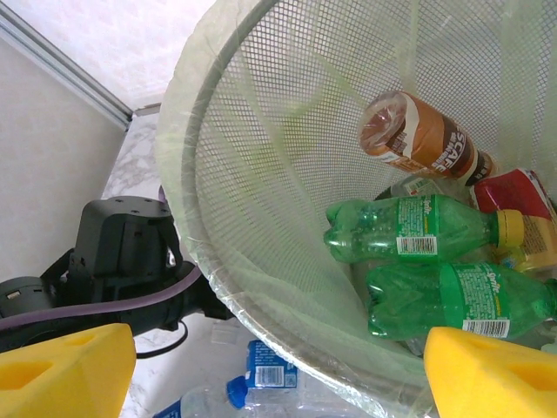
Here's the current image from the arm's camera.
Question: Relative to the bin near 277,77, tell me if the orange-and-brown Nescafe-labelled bottle near 405,134 is right or left in the image.
Answer: right

Question: What horizontal direction, left or right, takes the bin near 277,77 to the green bottle near 433,228 in this picture?
Answer: right

Question: Hey, in this wrist-cam shot, is the orange-and-brown Nescafe-labelled bottle near 405,134 down or up from the green bottle near 433,228?
Answer: up

Question: Should the gripper go up or down in the frame to retreat from the bin near 277,77?
Answer: down

